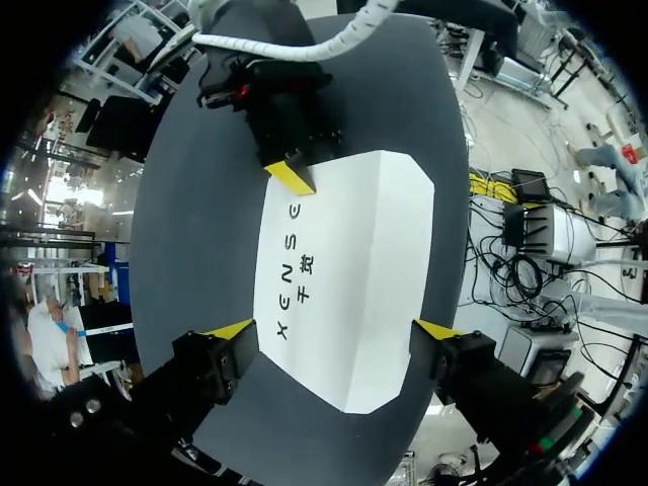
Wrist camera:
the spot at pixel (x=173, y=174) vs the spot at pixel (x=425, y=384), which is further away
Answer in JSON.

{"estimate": "spot at pixel (x=173, y=174)"}

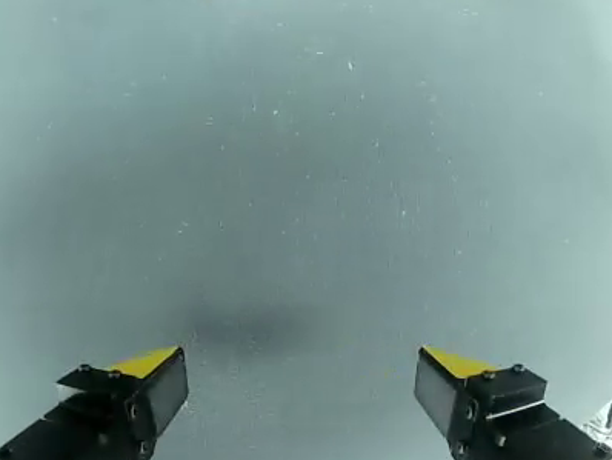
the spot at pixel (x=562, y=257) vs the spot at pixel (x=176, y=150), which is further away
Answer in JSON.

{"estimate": "spot at pixel (x=562, y=257)"}

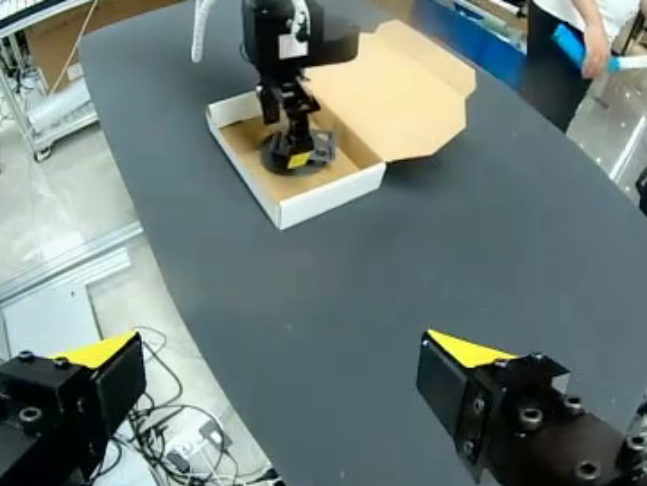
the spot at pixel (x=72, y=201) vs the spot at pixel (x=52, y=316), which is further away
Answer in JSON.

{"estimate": "spot at pixel (x=72, y=201)"}

